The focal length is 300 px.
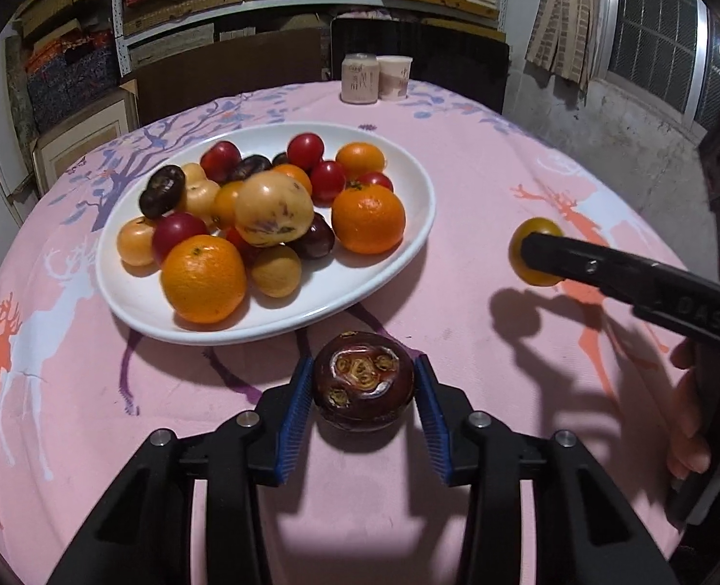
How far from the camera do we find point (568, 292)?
0.175 metres

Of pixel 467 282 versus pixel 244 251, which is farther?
pixel 467 282

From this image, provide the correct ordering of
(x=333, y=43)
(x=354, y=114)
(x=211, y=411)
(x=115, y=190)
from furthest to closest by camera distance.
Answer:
(x=333, y=43)
(x=354, y=114)
(x=115, y=190)
(x=211, y=411)

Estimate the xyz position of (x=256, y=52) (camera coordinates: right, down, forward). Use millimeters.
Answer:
(-436, -1005, 888)

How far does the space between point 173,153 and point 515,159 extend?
45.1 centimetres

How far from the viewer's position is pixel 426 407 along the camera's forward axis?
0.093m

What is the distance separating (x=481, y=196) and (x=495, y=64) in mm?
1581

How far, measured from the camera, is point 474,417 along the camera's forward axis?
0.075 metres

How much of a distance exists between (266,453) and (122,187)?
378mm

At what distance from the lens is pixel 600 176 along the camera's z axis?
1015 millimetres

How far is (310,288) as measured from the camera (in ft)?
0.555

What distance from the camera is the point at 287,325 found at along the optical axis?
120 mm

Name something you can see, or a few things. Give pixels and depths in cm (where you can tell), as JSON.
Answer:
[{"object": "white oval plate", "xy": [416, 223], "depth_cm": 17.7}, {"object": "dark brown water chestnut", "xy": [363, 388]}, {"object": "pink deer-print desk", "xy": [464, 165], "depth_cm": 29.5}]

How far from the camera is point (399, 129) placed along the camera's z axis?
36.2 centimetres

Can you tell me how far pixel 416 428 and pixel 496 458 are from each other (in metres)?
0.071

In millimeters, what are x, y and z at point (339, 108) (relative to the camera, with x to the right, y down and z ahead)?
(-35, -302, 422)

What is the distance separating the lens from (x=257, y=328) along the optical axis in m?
0.118

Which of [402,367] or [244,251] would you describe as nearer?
[402,367]
